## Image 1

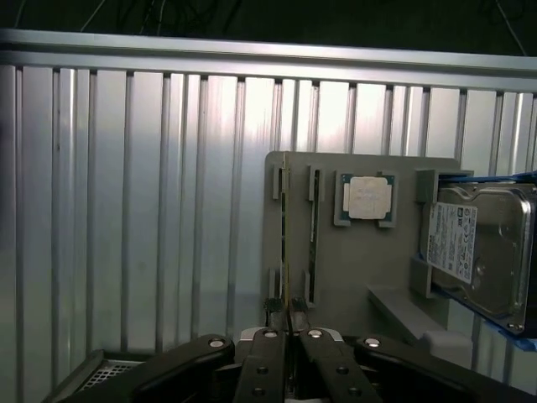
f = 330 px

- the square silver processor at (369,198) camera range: 33.9 cm
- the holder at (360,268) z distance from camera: 35.6 cm
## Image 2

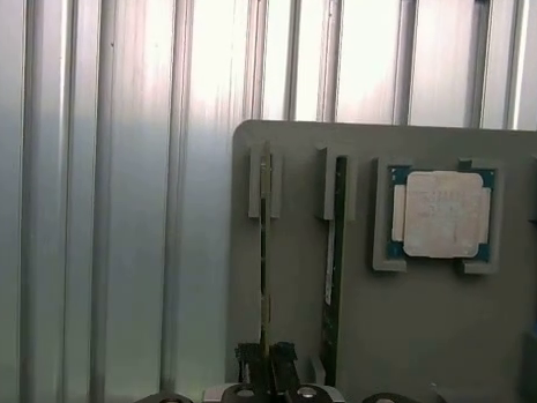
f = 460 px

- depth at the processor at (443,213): 23.3 cm
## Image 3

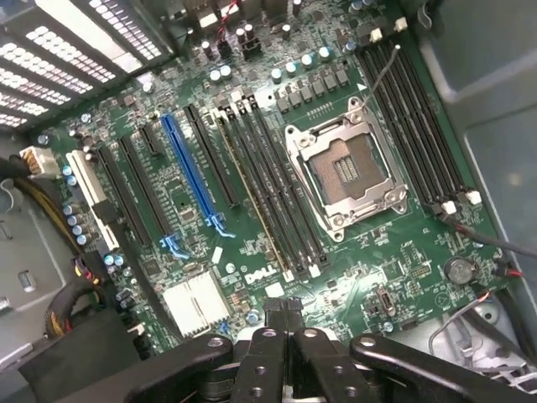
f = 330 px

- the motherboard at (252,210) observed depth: 27.3 cm
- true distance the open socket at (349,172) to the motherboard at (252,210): 8.5 cm
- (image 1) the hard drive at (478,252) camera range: 25.1 cm
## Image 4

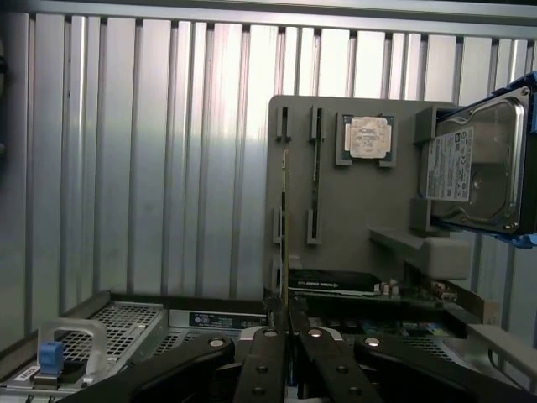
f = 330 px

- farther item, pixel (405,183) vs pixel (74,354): Pixel (405,183)
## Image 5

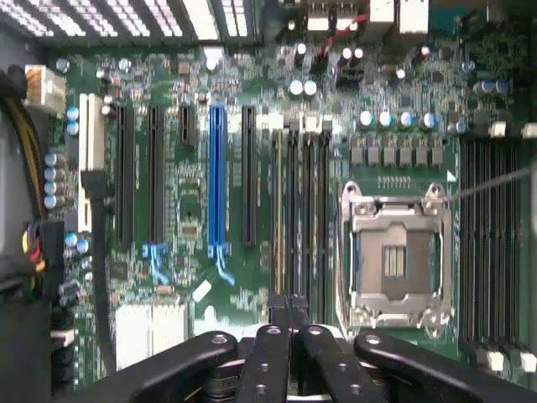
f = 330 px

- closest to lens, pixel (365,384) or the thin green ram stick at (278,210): Pixel (365,384)
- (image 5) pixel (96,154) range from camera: 20.9 cm
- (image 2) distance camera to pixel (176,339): 24.6 cm
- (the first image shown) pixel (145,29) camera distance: 113.7 cm
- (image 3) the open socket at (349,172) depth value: 26.7 cm
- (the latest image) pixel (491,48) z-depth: 21.8 cm
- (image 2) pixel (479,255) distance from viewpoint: 23.9 cm
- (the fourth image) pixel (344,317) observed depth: 36.3 cm
